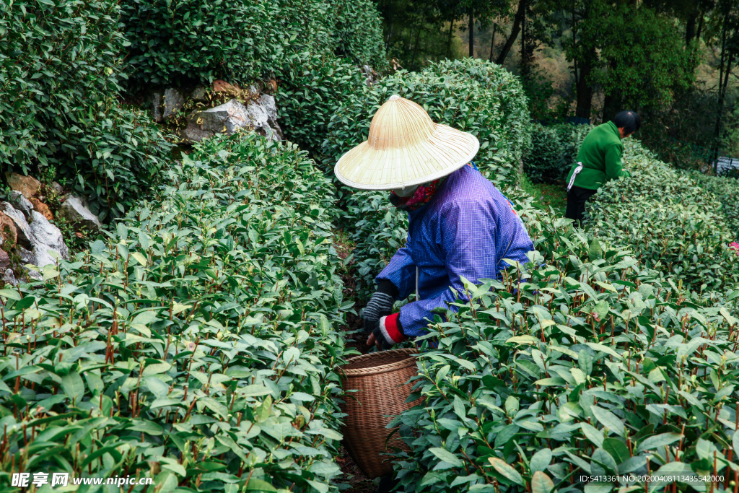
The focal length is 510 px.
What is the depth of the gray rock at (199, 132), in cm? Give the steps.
Edges: (183, 133), (213, 133)
True span: about 33.5 cm
Span in the image = 213 - 183 = 30 px
Depth = focal length * true span / span in the image = 510 * 33.5 / 30 = 569.5 cm
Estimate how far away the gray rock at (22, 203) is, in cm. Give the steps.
Edges: (9, 193), (31, 216)
True span: about 22.5 cm
Span in the image = sqrt((31 - 9)^2 + (216 - 193)^2) = 32 px
Depth = focal length * true span / span in the image = 510 * 22.5 / 32 = 358.6 cm
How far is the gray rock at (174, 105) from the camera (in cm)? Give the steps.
Edges: (168, 88), (166, 119)
True span: about 35.6 cm
Span in the image = sqrt((168 - 166)^2 + (119 - 88)^2) = 31 px
Depth = focal length * true span / span in the image = 510 * 35.6 / 31 = 585.7 cm
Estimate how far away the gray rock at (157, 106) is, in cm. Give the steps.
Edges: (157, 91), (157, 122)
True span: about 35.8 cm
Span in the image = 122 - 91 = 31 px
Depth = focal length * true span / span in the image = 510 * 35.8 / 31 = 589.0 cm
